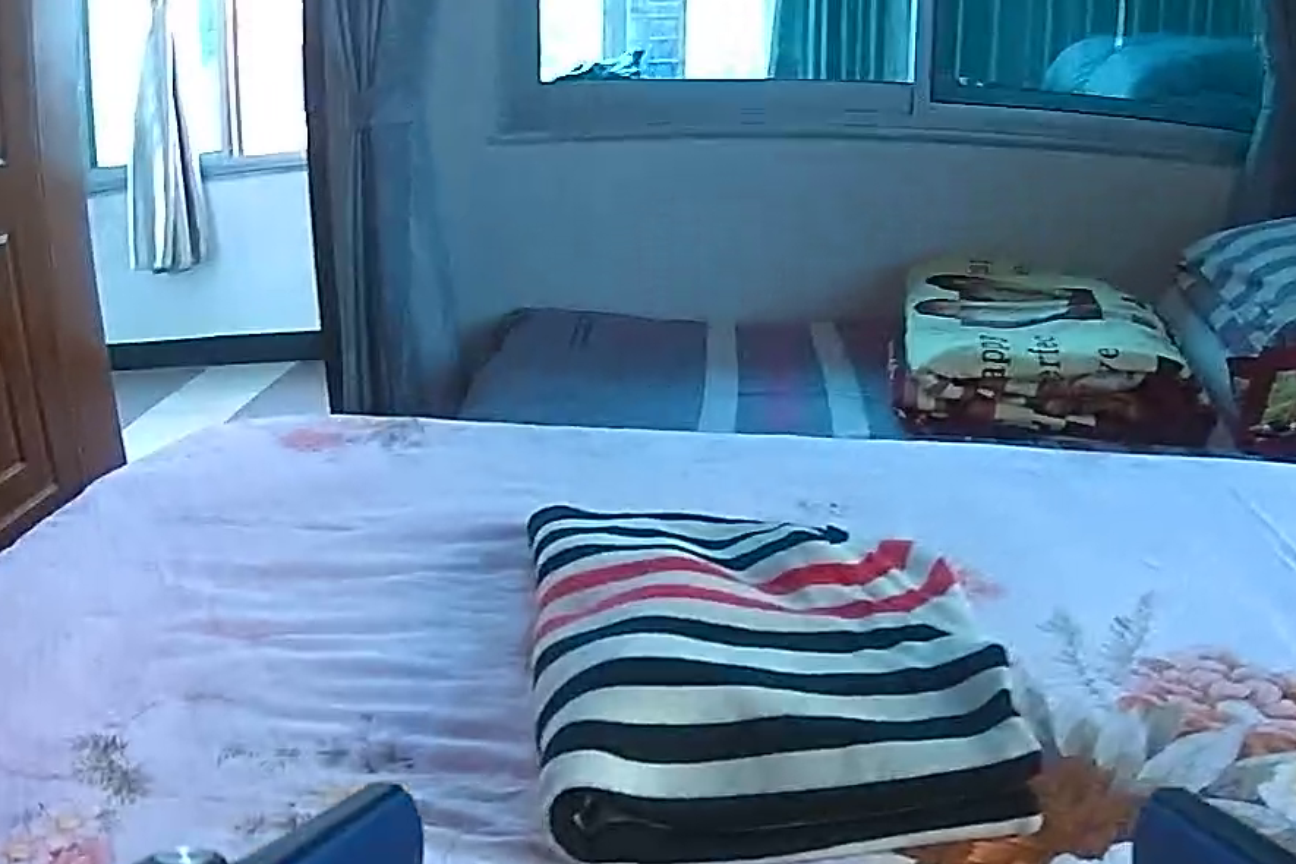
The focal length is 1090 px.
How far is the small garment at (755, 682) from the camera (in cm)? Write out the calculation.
Real size ≈ 12.7 cm
Edge pixels: (533, 689), (1008, 676)
Size in the image = √((1008 - 533)² + (689 - 676)²) = 475 px
Distance from the camera = focal length · real size / size in the image = 1090 · 12.7 / 475 = 29.1 cm
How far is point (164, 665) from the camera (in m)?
0.32
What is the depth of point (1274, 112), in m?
1.96
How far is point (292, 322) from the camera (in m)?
3.28
